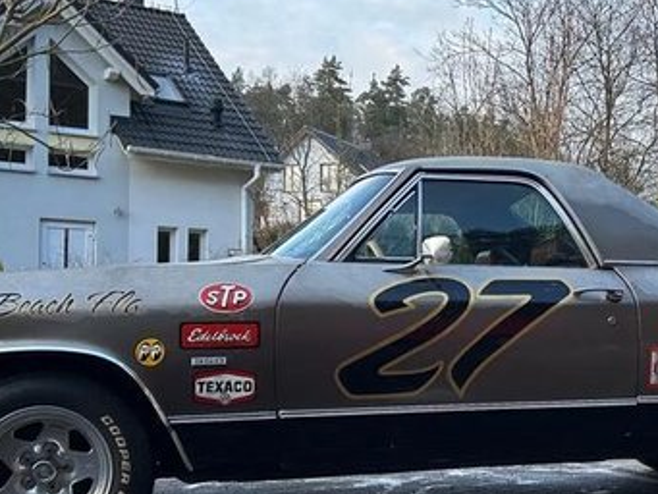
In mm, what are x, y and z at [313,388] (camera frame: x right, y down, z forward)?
(-62, 604, 5002)

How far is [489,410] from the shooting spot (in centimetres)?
512

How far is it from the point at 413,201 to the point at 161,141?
20.9 metres

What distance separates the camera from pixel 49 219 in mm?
24562

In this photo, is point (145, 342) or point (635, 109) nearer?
point (145, 342)

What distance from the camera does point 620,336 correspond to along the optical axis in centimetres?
520

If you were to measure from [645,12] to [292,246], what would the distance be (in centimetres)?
2522

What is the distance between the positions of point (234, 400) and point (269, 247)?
930 millimetres

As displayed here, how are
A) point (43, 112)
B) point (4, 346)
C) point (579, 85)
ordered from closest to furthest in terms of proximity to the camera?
point (4, 346), point (43, 112), point (579, 85)

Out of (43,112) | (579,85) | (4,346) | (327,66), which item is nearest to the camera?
(4,346)

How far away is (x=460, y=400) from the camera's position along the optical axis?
16.7 feet

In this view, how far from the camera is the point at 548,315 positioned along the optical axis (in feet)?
16.9

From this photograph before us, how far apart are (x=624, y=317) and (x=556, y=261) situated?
16.0 inches

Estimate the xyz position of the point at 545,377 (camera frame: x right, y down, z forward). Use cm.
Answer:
(97, 58, 515)

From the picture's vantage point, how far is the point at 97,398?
16.1ft

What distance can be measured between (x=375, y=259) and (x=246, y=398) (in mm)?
834

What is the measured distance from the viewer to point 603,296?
5.21 m

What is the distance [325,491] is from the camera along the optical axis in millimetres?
6943

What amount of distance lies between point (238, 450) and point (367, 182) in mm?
1430

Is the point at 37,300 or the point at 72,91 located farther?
the point at 72,91

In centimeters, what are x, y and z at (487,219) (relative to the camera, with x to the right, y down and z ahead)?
(74, -13, 541)

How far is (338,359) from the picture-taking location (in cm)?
502

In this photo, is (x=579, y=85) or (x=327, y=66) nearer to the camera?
(x=579, y=85)
